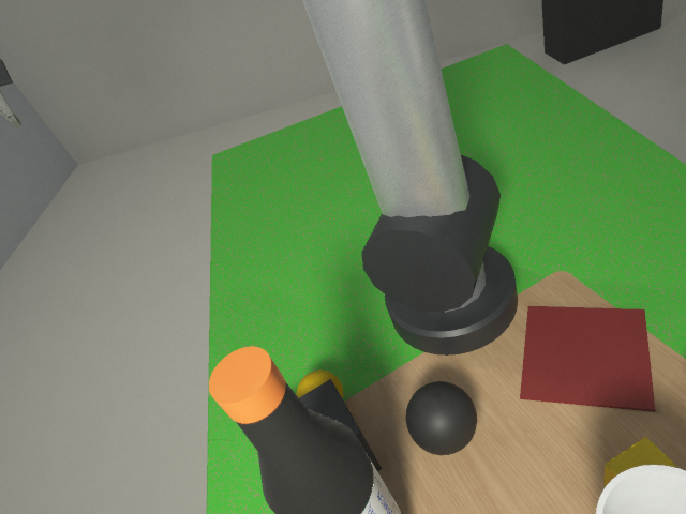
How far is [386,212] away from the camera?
0.426 metres

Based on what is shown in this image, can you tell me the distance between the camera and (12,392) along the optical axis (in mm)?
2007

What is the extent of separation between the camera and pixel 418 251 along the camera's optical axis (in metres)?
0.409

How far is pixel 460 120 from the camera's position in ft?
2.599

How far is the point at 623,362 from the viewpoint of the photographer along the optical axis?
1.376ft

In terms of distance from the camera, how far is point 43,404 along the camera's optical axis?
1.904 m

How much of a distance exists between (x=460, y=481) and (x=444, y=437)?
0.147 feet

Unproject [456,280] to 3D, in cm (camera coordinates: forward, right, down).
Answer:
(41.6, 9.3, 1.9)

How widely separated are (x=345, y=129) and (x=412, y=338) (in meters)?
0.502

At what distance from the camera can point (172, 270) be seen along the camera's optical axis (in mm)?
2272

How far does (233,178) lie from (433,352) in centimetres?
52.8

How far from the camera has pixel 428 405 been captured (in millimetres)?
391

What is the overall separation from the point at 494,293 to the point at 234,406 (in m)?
0.314

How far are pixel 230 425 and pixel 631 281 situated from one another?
411 millimetres

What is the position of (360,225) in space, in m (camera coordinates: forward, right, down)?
(0.676, 0.024, -0.042)

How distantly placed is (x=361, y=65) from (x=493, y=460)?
31.0 cm

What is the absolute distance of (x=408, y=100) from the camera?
0.345 meters

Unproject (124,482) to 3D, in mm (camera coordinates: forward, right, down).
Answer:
(1544, -631, 655)
